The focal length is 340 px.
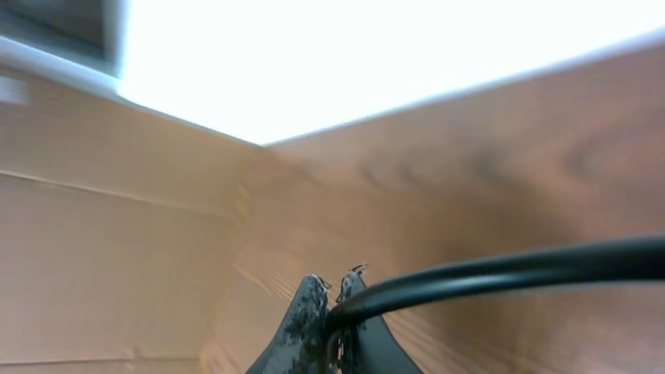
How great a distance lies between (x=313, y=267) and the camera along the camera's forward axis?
23.11 inches

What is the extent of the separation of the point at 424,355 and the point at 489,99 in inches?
11.54

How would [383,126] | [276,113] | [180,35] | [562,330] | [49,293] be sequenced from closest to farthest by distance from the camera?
[562,330]
[180,35]
[383,126]
[276,113]
[49,293]

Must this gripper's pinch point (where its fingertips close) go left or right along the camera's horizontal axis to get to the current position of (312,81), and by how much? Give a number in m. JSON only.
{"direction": "left", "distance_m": 0.025}

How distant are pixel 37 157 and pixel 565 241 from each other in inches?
36.88

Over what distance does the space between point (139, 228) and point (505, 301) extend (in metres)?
0.811

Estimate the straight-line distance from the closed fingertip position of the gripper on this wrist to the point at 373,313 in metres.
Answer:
0.026

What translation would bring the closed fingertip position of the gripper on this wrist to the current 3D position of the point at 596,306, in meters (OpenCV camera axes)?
(0.204, 0.058, 0.159)

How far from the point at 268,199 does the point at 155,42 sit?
0.428 m

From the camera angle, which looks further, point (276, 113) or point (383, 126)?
point (276, 113)

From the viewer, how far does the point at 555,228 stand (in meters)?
0.291

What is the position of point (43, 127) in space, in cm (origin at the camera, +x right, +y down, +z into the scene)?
(-61.7, -12.5, 71.9)

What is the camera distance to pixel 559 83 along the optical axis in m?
0.318

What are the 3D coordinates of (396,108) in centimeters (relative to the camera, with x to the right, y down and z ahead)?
(10.1, -11.6, 50.8)

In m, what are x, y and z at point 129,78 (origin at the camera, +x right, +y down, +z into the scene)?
(-0.399, -0.213, 0.667)

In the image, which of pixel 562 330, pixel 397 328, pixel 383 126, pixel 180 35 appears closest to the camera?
pixel 562 330

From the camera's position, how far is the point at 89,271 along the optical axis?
2.518 ft

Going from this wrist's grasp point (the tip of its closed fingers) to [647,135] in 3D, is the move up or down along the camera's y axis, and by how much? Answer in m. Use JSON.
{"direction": "up", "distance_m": 0.073}

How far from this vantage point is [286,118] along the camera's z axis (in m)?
0.698

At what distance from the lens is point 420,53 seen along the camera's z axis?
367mm

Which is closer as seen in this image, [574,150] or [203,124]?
[574,150]

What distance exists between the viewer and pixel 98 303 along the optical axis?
77.7 cm

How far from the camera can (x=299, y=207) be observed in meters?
0.680

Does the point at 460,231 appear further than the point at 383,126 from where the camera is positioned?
No

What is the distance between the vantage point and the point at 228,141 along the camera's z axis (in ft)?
3.078

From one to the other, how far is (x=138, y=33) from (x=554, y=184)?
1.768 ft

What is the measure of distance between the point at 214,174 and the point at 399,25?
71.8 centimetres
